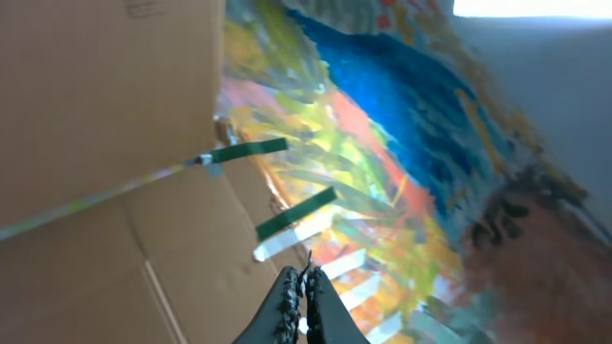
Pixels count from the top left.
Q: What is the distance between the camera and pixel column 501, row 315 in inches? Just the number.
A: 41.3
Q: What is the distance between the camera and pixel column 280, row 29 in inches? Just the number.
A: 48.8
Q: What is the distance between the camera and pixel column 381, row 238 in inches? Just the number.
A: 41.5
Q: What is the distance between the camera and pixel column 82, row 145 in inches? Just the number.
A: 24.6
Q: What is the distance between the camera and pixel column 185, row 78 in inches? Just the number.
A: 23.8
